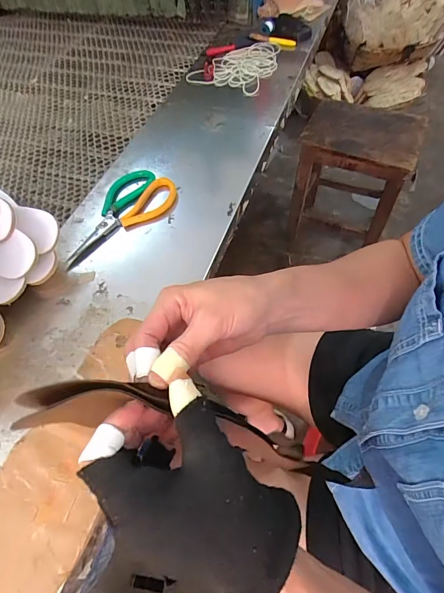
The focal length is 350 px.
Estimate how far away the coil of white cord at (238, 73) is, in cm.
75.8
